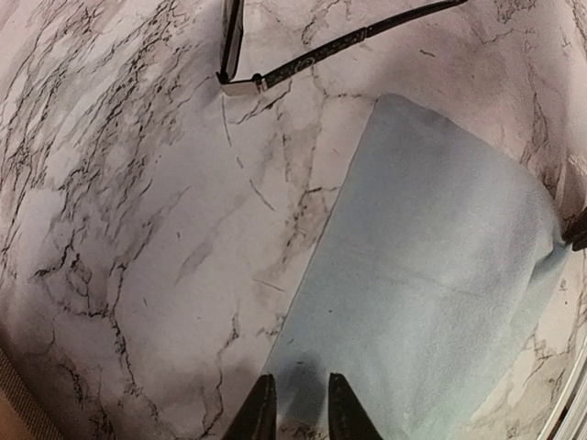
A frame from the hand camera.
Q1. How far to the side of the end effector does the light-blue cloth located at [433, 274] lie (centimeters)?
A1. Right: 5.0 centimeters

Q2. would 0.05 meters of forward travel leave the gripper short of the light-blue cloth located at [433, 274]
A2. No

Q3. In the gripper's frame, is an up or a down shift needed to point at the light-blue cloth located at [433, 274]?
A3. Up

